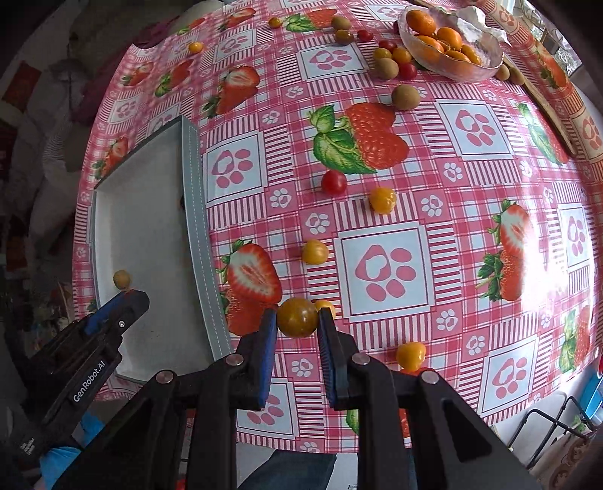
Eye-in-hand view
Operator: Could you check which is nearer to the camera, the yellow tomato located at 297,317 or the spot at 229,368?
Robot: the spot at 229,368
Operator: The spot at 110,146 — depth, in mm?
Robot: 291mm
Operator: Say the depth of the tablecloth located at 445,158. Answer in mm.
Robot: 161mm
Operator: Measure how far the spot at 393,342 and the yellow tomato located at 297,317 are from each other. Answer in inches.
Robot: 4.1in
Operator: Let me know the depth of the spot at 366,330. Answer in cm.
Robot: 17.6cm
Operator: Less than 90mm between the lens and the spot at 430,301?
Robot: no
